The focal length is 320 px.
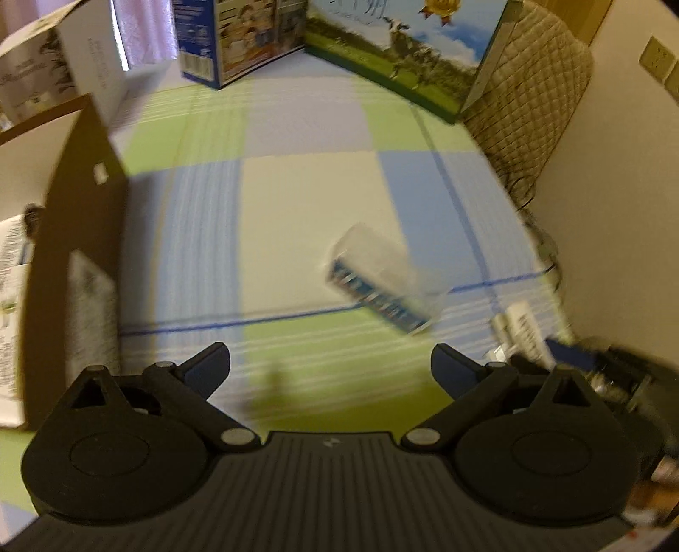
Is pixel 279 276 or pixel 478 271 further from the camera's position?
pixel 478 271

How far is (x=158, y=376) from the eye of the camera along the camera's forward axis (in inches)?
3.21

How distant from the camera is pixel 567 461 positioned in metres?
0.041

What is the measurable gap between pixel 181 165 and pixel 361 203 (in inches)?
7.57

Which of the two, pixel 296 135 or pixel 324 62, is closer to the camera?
pixel 296 135

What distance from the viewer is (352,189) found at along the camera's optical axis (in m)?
0.304

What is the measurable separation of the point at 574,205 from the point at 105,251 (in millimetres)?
935

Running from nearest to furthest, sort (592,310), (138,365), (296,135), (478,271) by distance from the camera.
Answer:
(138,365) < (478,271) < (296,135) < (592,310)

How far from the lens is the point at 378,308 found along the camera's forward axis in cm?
21.8

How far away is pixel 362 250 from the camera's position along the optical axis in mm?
208

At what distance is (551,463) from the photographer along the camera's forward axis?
1.66 inches

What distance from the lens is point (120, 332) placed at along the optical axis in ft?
0.696

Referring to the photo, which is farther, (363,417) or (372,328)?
(372,328)

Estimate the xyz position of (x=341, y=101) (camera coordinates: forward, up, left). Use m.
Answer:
(0.374, 0.221, -0.014)

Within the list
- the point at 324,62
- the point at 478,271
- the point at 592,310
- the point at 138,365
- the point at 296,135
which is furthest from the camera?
the point at 592,310

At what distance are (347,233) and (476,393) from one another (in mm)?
151

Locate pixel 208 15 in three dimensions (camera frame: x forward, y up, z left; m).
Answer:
(0.265, 0.302, 0.147)

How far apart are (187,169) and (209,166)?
2.4 cm

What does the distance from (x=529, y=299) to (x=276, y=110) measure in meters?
0.357

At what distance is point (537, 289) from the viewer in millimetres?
279

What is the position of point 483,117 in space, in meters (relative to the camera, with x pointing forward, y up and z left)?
(0.543, 0.313, -0.315)

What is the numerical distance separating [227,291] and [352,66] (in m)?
0.380

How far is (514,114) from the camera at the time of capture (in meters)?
0.554
